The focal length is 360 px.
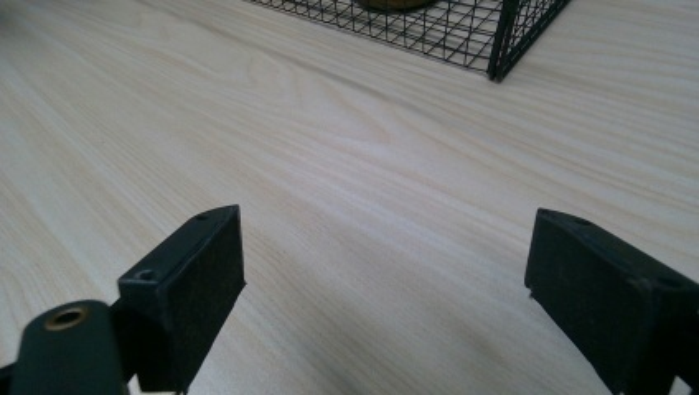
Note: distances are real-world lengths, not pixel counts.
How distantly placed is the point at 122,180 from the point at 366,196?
125mm

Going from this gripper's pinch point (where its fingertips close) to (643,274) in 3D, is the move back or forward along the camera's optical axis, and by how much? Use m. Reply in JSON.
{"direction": "back", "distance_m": 0.051}

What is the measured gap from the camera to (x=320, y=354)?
4.72 inches

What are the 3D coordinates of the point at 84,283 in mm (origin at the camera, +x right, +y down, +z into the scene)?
(-109, 36, 146)

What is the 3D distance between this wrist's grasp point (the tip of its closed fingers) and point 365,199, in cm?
4.4

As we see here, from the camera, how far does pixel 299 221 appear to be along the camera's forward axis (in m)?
0.153

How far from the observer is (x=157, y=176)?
0.179 m

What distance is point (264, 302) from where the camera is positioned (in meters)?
0.133

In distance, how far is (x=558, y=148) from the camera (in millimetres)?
161

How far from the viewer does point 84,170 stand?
7.40 inches

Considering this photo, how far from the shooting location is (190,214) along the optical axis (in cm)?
16.2

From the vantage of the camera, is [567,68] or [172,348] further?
[567,68]

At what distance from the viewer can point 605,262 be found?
0.067m

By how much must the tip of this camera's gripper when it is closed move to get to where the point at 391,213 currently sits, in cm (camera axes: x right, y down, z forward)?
(0.9, 0.0, 3.8)

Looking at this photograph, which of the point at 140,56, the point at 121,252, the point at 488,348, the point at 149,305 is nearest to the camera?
the point at 149,305

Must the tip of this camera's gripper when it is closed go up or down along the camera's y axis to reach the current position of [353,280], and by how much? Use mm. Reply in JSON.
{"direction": "down", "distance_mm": 25}

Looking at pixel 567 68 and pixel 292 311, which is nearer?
pixel 292 311

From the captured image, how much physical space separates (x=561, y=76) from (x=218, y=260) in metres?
0.198

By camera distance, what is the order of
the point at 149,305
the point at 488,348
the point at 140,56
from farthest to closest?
the point at 140,56 > the point at 488,348 > the point at 149,305

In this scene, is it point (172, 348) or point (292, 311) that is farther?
point (292, 311)

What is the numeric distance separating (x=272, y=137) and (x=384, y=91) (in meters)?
0.067

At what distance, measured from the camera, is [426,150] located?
170 millimetres

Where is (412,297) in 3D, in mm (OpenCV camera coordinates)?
(23, 36, 128)

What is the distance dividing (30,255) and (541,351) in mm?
209

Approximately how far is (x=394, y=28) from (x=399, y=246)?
6.43 inches

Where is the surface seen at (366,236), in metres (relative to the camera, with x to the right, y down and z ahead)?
(0.007, 0.016, 0.145)

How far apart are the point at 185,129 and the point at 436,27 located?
16.8 cm
